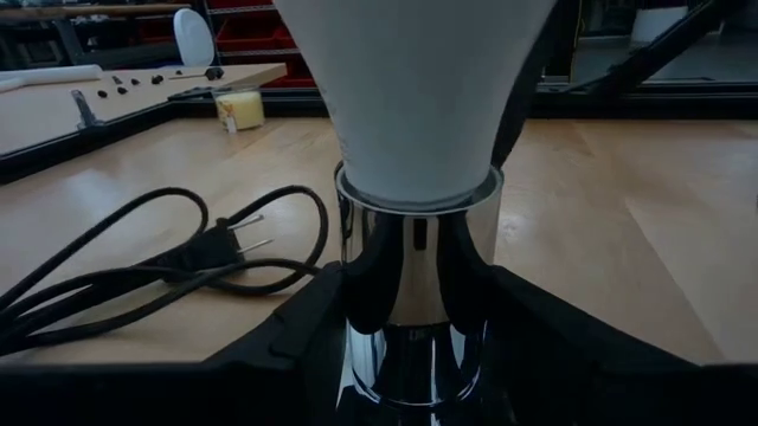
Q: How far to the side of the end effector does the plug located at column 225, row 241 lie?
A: Approximately 9.0 centimetres left.
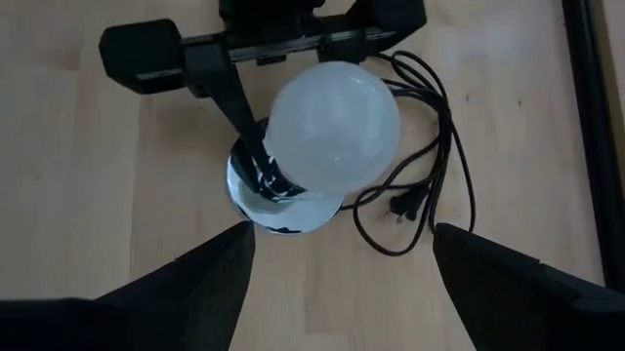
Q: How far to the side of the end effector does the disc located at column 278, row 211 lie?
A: Approximately 4.0 centimetres left.
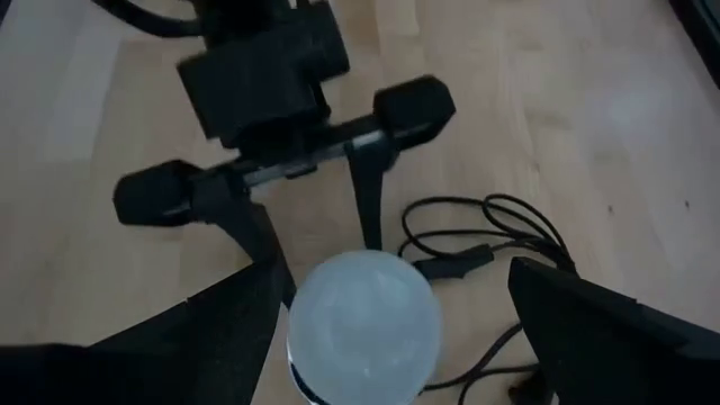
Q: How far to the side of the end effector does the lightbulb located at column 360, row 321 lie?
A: Approximately 1.1 centimetres left.
